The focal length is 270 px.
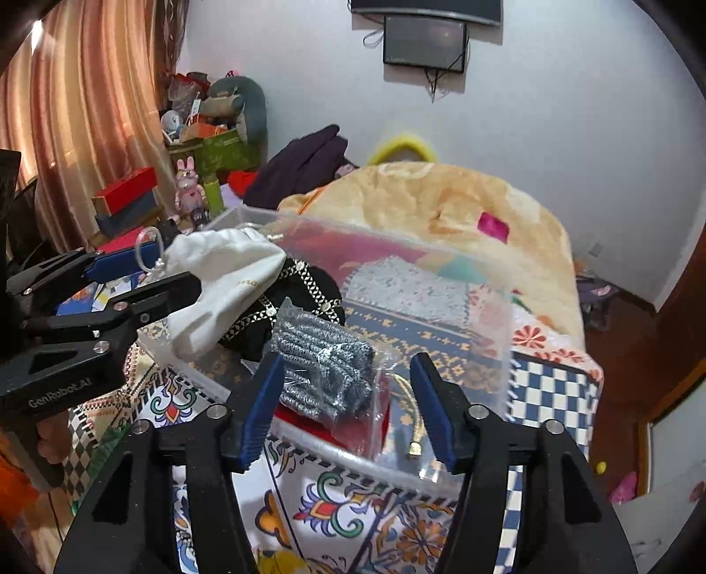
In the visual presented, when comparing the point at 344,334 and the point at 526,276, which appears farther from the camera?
the point at 526,276

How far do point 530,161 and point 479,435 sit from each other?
152.9 centimetres

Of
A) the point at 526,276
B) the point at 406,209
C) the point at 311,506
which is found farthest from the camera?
the point at 406,209

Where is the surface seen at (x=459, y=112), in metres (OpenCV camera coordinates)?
(0.572, -0.900, 1.061)

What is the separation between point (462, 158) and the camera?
3.995ft

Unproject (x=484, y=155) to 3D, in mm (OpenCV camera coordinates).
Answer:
(726, -713, 1151)

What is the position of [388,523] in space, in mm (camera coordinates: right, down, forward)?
(28, 144, 124)

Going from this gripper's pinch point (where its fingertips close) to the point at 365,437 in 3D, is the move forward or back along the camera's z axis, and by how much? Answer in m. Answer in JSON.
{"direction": "forward", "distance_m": 0.021}

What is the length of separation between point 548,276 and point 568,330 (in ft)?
0.514

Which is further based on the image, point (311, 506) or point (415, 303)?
point (415, 303)

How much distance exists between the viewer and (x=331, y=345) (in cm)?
15.6

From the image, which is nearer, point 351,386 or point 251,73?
point 351,386

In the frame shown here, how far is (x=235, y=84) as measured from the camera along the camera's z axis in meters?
1.228

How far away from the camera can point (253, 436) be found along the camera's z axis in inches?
2.81

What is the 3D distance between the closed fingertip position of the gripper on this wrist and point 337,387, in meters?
0.024

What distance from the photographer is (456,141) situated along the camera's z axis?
1168 mm

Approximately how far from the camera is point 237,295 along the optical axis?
0.168 metres

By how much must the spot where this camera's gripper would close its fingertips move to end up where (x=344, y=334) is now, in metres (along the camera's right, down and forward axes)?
(-0.001, -0.011, 0.032)

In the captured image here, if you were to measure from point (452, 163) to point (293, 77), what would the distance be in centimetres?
104.0

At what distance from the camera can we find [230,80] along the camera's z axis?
1232 millimetres

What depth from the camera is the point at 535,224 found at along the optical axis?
0.570 meters

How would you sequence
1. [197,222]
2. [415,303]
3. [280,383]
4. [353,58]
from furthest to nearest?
[353,58], [197,222], [415,303], [280,383]

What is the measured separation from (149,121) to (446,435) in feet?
6.467

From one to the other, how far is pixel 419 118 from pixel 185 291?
145.3cm

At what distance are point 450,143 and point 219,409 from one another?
1502 mm

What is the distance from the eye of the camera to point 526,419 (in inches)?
6.42

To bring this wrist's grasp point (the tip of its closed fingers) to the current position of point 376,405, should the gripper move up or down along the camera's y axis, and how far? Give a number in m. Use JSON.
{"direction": "down", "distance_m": 0.028}
